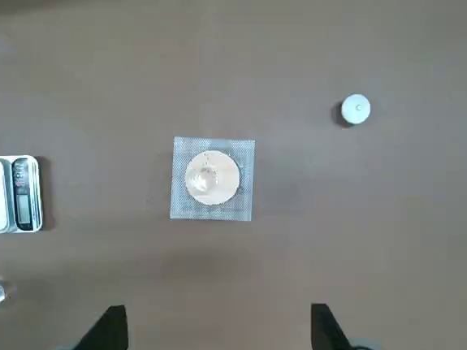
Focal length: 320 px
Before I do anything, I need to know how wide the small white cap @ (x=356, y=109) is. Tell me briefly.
0.05 meters or so.

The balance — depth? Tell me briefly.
0.59 meters or so.

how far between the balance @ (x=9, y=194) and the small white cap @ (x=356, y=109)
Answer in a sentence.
It comes to 0.66 meters.

